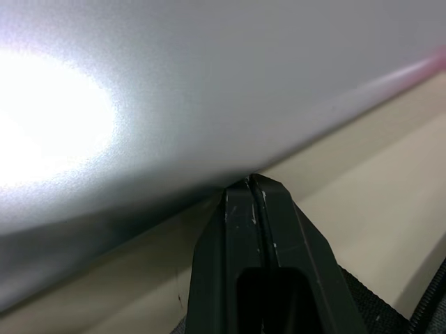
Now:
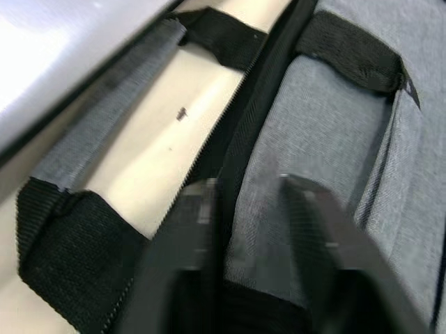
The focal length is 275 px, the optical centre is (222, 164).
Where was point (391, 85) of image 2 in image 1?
out of view
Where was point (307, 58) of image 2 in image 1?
out of view
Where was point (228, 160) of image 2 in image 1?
out of view
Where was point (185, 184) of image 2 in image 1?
out of view
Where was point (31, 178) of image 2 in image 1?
out of view
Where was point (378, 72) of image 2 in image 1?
out of view
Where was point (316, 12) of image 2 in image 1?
out of view
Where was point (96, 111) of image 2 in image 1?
out of view
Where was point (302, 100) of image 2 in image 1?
out of view
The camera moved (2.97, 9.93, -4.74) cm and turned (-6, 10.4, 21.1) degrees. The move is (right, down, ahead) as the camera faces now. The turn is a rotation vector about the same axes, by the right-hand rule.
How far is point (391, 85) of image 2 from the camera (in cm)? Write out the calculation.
Same point in image 1: out of view, so can't triangulate
Estimated depth ≈ 12.7 cm
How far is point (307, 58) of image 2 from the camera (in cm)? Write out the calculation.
Same point in image 1: out of view, so can't triangulate
Estimated depth ≈ 12.5 cm
